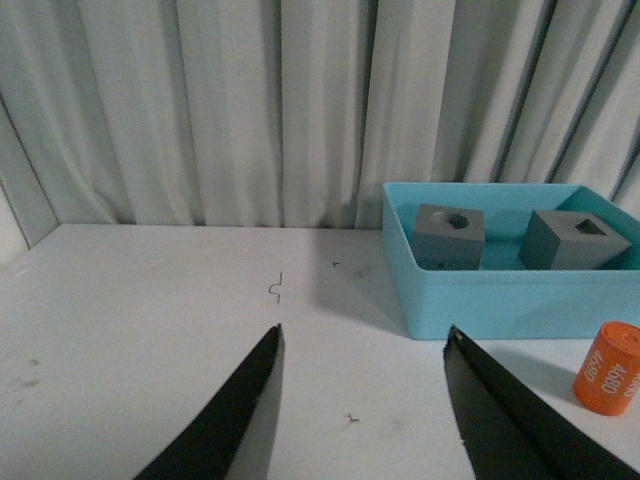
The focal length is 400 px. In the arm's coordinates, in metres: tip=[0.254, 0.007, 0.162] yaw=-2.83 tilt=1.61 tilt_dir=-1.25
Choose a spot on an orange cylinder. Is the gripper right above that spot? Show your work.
Orange cylinder: at (609, 369)
Where the gripper would land: below the picture
Offset right in the picture ≈ 0.257 m
Offset up in the picture ≈ 0.182 m
Picture right, in the arm's axes = (cos(yaw), sin(yaw)) = (cos(-2.83), sin(-2.83)) = (-0.952, -0.307)
Picture up, in the arm's axes = (-sin(yaw), cos(yaw)) = (0.307, -0.952)
Move = offset right · picture right + offset up · picture up = 0.257 · (-0.952, -0.307) + 0.182 · (0.307, -0.952) = (-0.189, -0.252) m
Target = tip + move = (0.254, 0.007) + (-0.189, -0.252) = (0.065, -0.245) m
Distance to move = √((-0.189)² + (-0.252)²) = 0.315 m
Lined up (within 0.02 m)? 0.315 ≥ 0.02, so no
